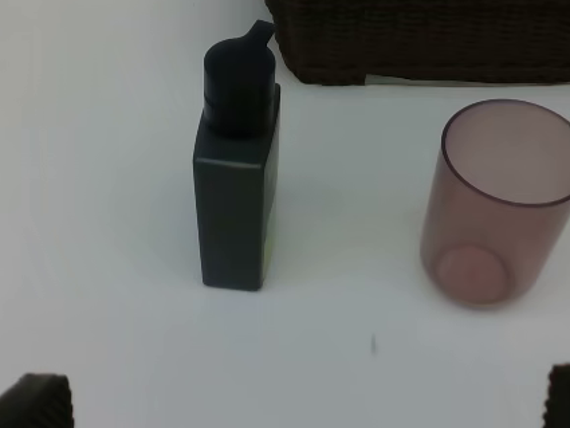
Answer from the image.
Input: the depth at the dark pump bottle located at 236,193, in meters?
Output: Its depth is about 0.377 m.
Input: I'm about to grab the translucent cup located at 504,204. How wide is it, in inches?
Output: Around 2.6 in, I'd say.
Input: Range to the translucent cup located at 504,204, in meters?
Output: Looks like 0.359 m.
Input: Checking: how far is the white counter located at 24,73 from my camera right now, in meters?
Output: Roughly 0.553 m from the viewpoint.
